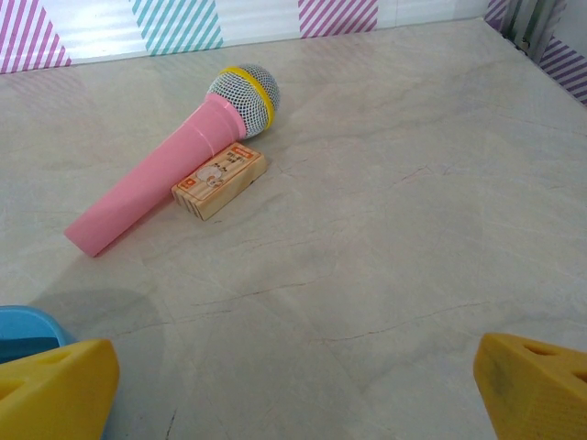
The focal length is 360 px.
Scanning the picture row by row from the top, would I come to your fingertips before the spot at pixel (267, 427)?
Yes.
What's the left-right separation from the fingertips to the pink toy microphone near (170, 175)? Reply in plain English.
Should be 0.079 metres to the left.
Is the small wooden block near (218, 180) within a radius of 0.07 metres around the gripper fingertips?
no
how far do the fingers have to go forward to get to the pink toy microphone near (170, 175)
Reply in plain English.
The pink toy microphone near (170, 175) is 0.152 metres ahead.
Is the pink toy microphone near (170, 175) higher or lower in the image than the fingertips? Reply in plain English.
The pink toy microphone near (170, 175) is higher in the image.
